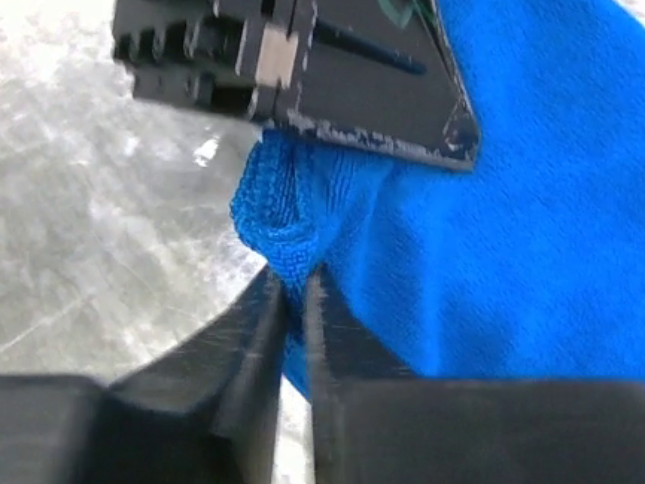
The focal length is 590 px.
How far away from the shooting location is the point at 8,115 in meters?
0.251

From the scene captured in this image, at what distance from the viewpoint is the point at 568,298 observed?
0.587 feet

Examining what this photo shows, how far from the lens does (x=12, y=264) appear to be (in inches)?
9.64

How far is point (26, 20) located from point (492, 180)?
0.214 meters

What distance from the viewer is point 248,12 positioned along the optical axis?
0.102 metres

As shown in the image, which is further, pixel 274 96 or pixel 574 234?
pixel 574 234

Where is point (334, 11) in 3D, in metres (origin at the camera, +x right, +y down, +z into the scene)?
(0.003, -0.054, 0.133)

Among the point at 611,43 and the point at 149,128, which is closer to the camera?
the point at 611,43

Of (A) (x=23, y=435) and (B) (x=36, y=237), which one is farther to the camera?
(B) (x=36, y=237)

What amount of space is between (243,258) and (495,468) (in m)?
0.191

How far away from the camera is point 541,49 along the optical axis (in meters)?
0.178

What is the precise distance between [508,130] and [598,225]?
40 millimetres

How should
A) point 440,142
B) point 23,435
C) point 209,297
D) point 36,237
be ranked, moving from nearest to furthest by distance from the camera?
point 23,435 < point 440,142 < point 209,297 < point 36,237

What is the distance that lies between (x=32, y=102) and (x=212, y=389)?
8.69 inches

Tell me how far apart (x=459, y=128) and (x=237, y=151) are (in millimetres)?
89

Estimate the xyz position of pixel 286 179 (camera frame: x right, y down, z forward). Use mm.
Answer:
(-9, -16, 152)

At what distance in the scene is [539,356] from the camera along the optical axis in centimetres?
18.1

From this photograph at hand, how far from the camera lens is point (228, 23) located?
0.338 feet

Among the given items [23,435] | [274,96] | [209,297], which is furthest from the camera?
[209,297]

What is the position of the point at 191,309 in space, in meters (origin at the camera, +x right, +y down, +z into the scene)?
(-0.049, 0.025, 0.222)

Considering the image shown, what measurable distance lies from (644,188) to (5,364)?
247 millimetres

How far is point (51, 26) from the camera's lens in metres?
0.249

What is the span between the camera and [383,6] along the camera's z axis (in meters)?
0.141
